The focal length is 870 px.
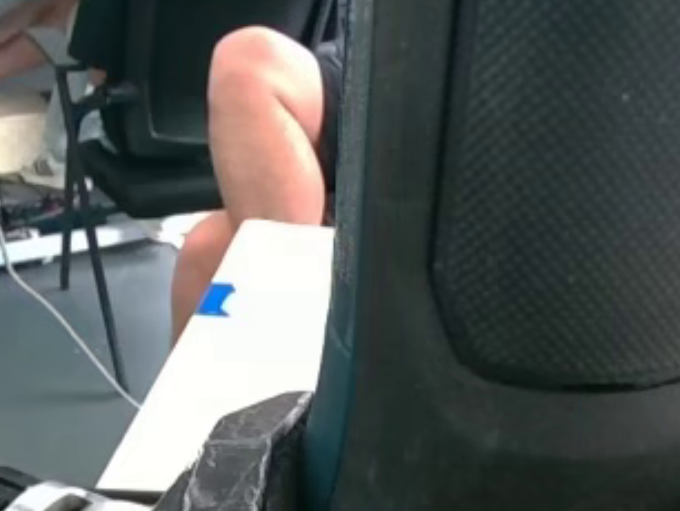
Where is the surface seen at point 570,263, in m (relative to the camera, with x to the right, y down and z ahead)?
(0.016, 0.001, 0.061)

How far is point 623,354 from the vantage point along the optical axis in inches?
2.48

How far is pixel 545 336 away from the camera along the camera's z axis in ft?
0.205

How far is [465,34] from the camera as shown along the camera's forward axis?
0.197 feet

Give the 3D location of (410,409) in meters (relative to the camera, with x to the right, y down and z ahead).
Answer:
(0.005, 0.012, 0.067)

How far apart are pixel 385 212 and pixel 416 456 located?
19 mm

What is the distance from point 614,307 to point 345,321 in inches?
0.83

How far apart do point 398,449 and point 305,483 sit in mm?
13

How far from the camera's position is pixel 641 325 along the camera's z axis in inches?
2.47

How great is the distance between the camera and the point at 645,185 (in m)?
0.060

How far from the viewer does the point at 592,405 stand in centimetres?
6.4

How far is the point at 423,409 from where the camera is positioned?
0.066m

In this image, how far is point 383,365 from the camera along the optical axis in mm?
67

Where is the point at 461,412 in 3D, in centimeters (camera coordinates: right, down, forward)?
(0.9, 1.2, 6.5)

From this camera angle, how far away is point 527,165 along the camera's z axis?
0.197 feet

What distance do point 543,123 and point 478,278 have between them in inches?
0.46

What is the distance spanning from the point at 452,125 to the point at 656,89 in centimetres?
1.4

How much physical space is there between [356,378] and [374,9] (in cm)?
2.8
